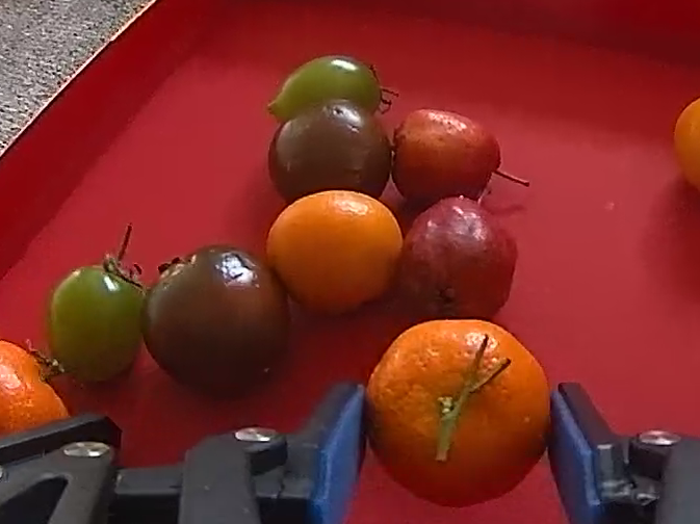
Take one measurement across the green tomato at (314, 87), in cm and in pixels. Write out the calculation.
True size ~ 3.4 cm
Edge pixels: (278, 91), (378, 81)
Size in the image = sqrt((378 - 278)**2 + (91 - 81)**2) = 100 px
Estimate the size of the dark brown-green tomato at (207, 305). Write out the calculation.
True size ~ 3.8 cm
Edge pixels: (180, 261), (256, 384)
Size in the image = sqrt((256 - 180)**2 + (384 - 261)**2) = 145 px
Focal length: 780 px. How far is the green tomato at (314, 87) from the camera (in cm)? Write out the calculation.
Depth = focal length * true size / size in the image = 780 * 3.4 / 100 = 26.5 cm
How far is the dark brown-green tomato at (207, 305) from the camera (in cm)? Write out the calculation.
Depth = focal length * true size / size in the image = 780 * 3.8 / 145 = 20.4 cm
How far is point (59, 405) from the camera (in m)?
0.179
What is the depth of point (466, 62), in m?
0.292
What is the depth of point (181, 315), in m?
0.190
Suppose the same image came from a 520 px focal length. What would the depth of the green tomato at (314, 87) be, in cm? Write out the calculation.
Depth = focal length * true size / size in the image = 520 * 3.4 / 100 = 17.7 cm
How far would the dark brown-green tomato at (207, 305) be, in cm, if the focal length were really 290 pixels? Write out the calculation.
Depth = focal length * true size / size in the image = 290 * 3.8 / 145 = 7.6 cm
